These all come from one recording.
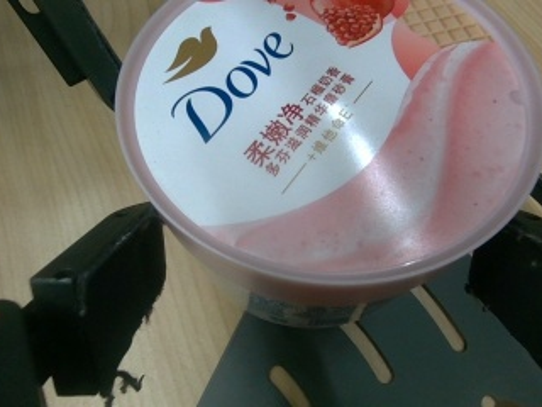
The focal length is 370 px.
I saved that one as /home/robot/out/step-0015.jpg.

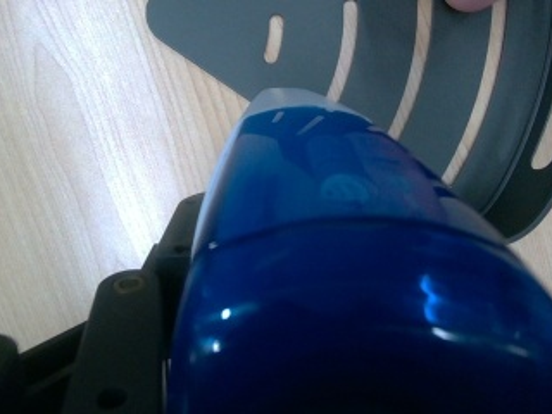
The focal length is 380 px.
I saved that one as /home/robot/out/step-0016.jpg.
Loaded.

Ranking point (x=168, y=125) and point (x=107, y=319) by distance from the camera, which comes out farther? Point (x=168, y=125)
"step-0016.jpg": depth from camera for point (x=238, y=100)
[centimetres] 20.8 cm
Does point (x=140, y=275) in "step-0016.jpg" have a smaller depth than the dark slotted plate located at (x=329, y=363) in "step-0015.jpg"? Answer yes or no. Yes
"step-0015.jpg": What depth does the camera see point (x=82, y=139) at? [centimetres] 21.9 cm
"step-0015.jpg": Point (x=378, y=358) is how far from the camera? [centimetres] 17.3 cm
